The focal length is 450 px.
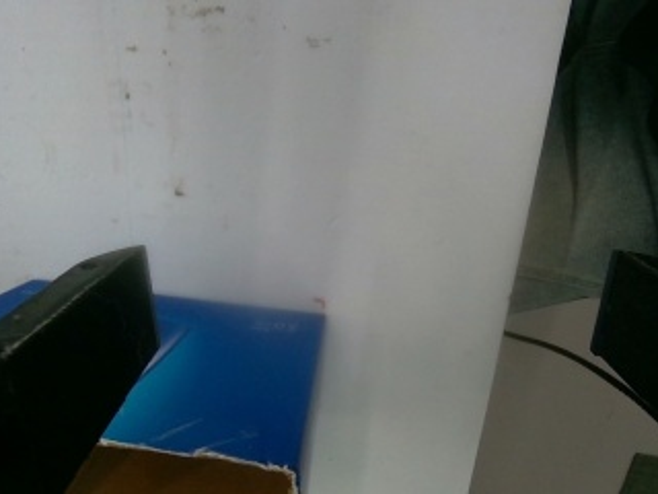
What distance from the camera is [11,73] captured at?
32.1cm

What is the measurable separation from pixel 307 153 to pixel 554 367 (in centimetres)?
103.0

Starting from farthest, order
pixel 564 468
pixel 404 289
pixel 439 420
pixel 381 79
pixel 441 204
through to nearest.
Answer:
pixel 564 468 > pixel 439 420 > pixel 404 289 > pixel 441 204 > pixel 381 79

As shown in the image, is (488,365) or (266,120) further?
(488,365)

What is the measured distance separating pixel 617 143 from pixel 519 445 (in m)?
1.02

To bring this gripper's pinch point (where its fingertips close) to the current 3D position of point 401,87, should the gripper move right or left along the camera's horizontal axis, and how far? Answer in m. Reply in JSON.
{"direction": "right", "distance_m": 0.040}

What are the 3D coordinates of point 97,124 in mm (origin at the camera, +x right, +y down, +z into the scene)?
(-170, -90, 327)

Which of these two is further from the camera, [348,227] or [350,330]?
[350,330]

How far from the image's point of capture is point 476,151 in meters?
0.32

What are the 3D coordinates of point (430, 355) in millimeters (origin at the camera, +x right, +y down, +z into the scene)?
(84, 89, 366)

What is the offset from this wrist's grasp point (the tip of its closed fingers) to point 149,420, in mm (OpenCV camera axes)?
(-101, 81, 112)

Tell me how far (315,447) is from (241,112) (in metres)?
0.29

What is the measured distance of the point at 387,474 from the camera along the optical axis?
1.328 ft

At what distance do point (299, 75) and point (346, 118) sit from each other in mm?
44

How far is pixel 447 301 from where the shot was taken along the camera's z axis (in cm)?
35.1

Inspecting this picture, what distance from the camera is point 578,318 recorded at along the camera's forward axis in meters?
1.05

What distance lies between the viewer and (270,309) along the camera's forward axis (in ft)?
1.18

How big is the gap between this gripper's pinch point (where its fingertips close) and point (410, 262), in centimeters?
23.6

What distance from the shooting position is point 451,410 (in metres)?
0.38

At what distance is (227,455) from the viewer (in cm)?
20.7

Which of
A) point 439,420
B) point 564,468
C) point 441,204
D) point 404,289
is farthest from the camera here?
point 564,468

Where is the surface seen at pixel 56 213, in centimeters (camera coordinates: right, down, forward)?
(-21.5, -2.7, 35.0)

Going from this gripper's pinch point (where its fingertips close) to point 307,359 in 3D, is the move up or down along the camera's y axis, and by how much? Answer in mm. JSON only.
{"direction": "down", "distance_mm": 66}

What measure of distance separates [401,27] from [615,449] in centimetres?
131.2

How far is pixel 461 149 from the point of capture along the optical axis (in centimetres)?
31.5

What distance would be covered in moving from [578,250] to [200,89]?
361 millimetres

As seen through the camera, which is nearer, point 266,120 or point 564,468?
point 266,120
